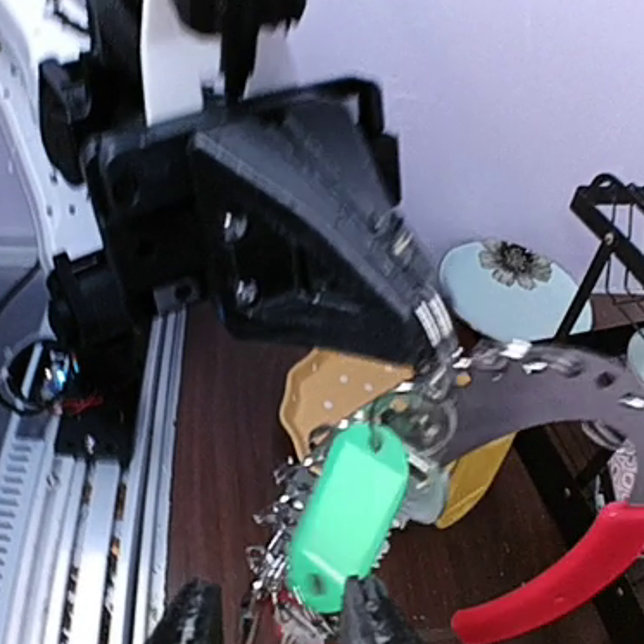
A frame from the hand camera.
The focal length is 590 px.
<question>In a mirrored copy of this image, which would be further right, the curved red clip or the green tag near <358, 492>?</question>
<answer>the green tag</answer>
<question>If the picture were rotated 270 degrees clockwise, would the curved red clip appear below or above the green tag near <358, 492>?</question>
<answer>above</answer>
